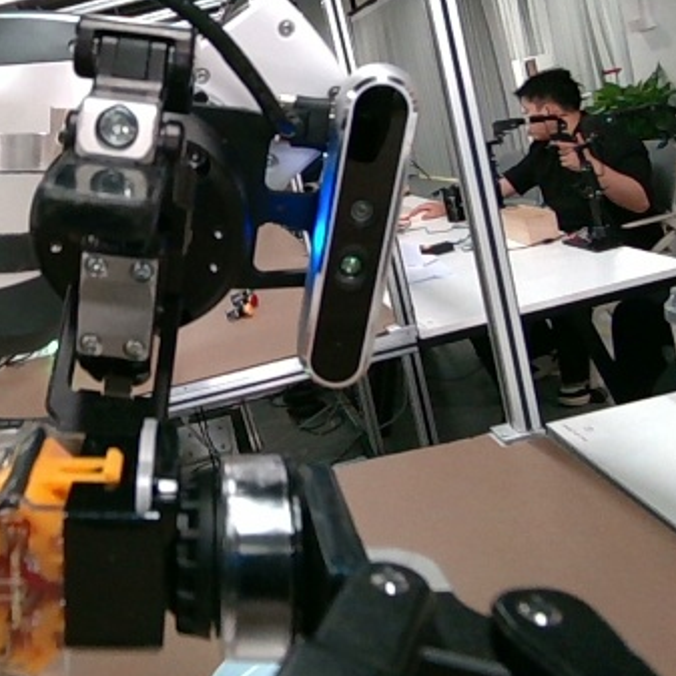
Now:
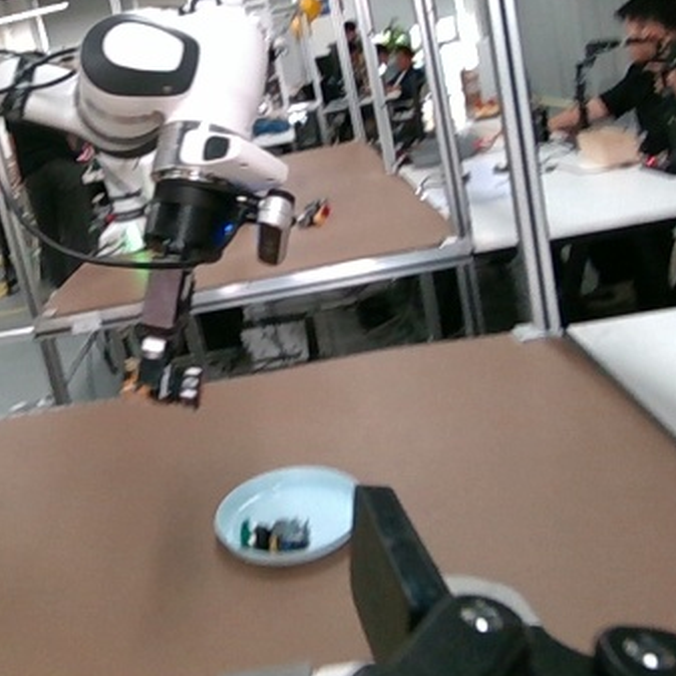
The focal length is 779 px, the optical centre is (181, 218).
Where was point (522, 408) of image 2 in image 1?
[528, 527]
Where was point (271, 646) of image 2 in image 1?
out of view
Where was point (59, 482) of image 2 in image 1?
out of view
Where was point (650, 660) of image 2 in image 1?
on the gripper
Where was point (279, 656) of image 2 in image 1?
out of view
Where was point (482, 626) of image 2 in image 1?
on the gripper
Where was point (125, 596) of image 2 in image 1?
out of view
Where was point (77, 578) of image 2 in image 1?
out of view
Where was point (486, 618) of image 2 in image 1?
on the gripper
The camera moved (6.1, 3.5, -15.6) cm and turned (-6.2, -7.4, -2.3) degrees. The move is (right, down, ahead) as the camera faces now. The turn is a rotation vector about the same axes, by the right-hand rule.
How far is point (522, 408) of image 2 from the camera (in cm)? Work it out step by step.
Same point in image 1: (528, 527)
Lens distortion: small
With the camera's turn undone = (528, 527) rotated by (6.2, 7.4, 2.3) degrees = (628, 466)
Parallax in x = 628 - 522 = 106 px
Pixels from centre = 628 - 181 = 447 px
Depth = (focal length × move right - pixels from centre × move ahead) / parallax = (779 × 6.1 - 447 × (-15.6)) / 106 = (4751.9 - (-6973.2)) / 106 = 11725.1 / 106 = 110.6 cm
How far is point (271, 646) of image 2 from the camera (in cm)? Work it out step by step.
Same point in image 1: out of view, so can't triangulate
Estimated depth ≈ 75.2 cm
